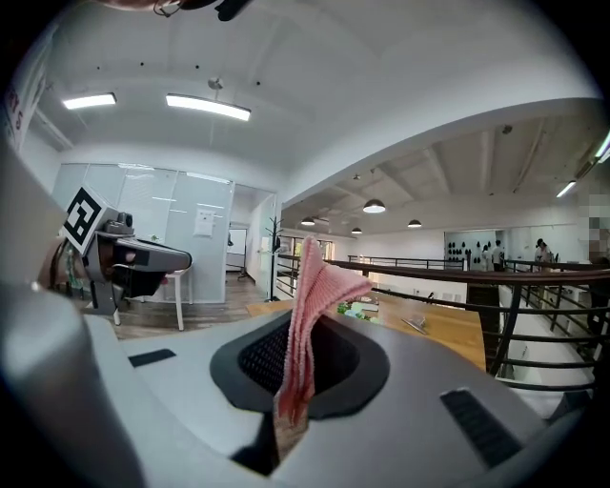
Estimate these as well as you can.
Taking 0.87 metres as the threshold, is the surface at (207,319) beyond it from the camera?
Yes.
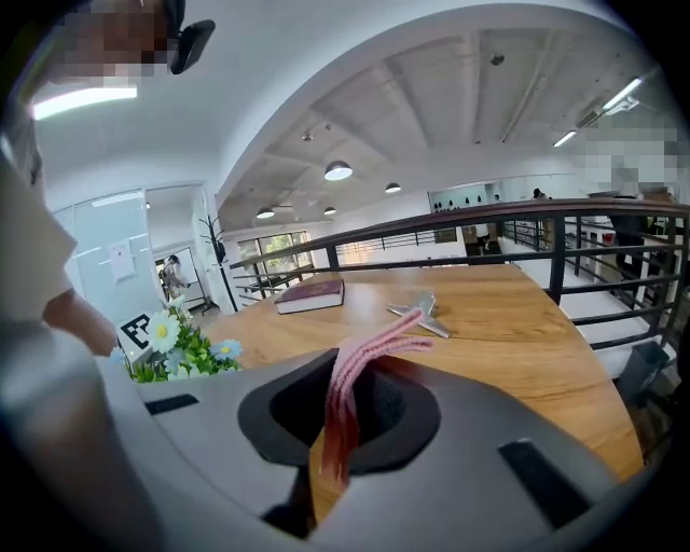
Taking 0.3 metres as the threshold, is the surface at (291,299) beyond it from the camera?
Yes.
